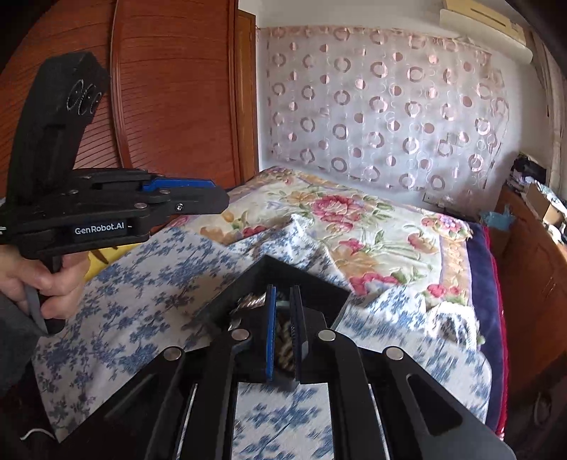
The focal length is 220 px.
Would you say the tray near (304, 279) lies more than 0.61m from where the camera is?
No.
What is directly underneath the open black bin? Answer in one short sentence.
The black bin is on a white cloth with a blue floral pattern.
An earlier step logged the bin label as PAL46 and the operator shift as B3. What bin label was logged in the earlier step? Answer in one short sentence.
The bin label logged was PAL46.
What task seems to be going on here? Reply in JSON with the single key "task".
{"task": "using grippers to handle an open black bin with small items in it"}
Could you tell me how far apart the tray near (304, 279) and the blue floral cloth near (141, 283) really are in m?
Straight-line distance, the tray near (304, 279) to the blue floral cloth near (141, 283): 0.283m.
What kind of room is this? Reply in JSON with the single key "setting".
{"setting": "bedroom"}
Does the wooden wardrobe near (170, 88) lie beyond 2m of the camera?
No.
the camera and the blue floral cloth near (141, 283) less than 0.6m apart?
Yes.
